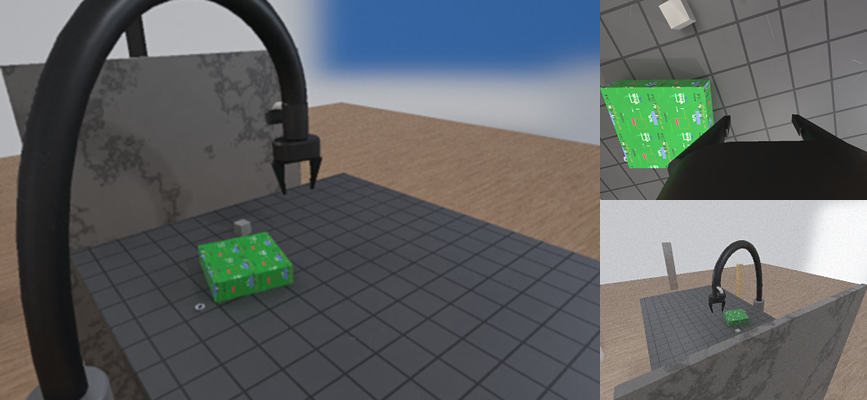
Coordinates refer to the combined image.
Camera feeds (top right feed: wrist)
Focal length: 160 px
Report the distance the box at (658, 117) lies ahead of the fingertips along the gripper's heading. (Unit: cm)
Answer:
Roughly 7.2 cm
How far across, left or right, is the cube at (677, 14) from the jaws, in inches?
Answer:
Left: 3.6 in
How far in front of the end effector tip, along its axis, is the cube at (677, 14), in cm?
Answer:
Roughly 8.3 cm
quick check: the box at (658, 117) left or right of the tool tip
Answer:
Left
